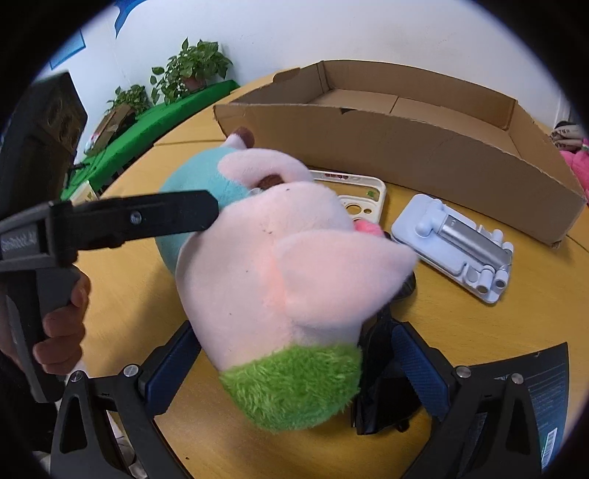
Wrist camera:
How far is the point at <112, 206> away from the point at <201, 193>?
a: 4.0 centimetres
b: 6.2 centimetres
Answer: a
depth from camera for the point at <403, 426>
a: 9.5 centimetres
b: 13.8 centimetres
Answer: a
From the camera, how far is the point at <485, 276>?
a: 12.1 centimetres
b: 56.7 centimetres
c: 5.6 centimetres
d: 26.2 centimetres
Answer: a
